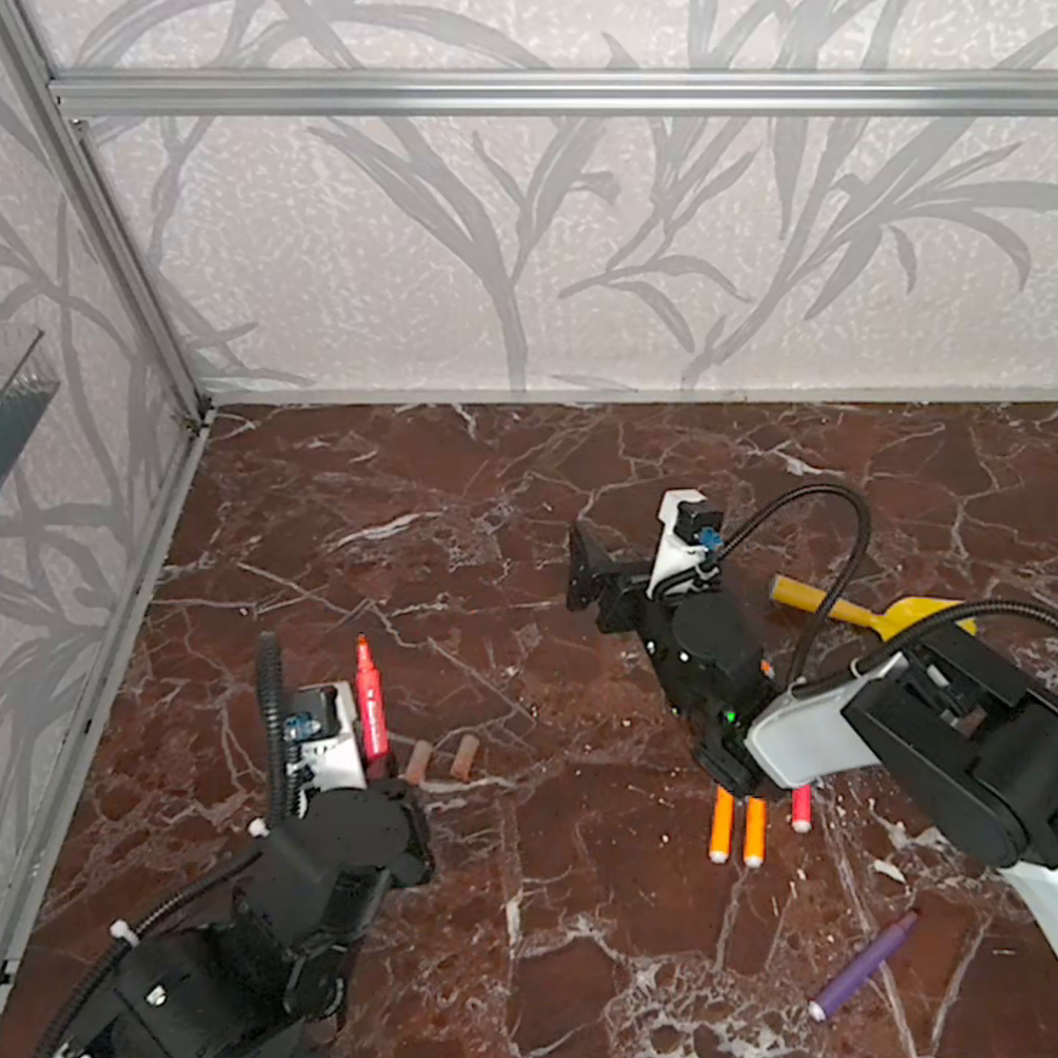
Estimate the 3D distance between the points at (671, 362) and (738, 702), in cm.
52.7
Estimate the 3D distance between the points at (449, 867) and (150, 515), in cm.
57.8
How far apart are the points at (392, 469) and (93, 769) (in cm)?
41.7
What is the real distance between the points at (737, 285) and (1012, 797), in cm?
71.3
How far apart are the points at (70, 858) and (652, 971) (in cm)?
50.5
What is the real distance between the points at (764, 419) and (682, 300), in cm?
16.7
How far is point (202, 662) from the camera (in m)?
1.022
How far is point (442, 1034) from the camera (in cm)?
80.4
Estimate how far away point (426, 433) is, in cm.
121.7
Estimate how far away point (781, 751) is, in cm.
77.2
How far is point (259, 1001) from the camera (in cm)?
52.8
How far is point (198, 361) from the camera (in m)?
1.232
